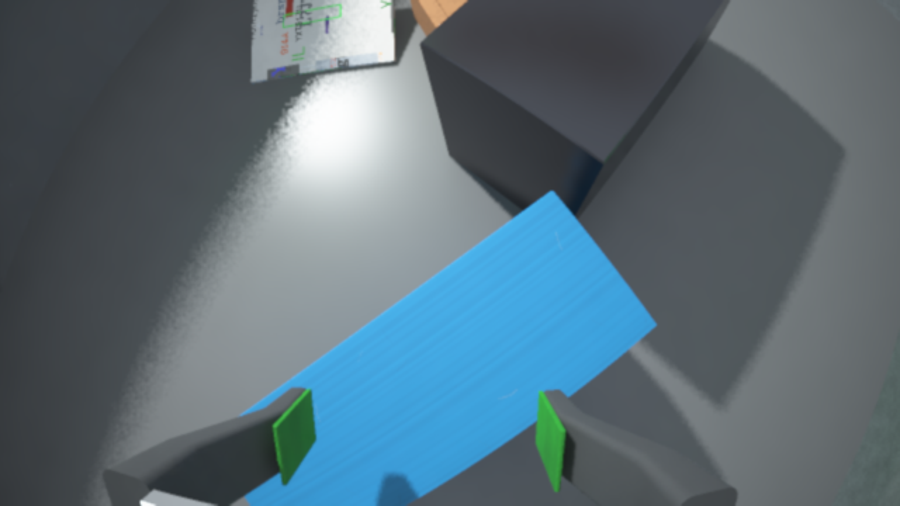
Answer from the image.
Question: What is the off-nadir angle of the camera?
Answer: 14°

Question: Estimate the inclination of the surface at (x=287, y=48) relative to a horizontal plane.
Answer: 22°

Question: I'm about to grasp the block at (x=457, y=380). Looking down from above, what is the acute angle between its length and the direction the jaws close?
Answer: 35°

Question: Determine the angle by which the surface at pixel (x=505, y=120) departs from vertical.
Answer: 0°

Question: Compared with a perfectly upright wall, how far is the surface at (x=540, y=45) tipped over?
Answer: 90°

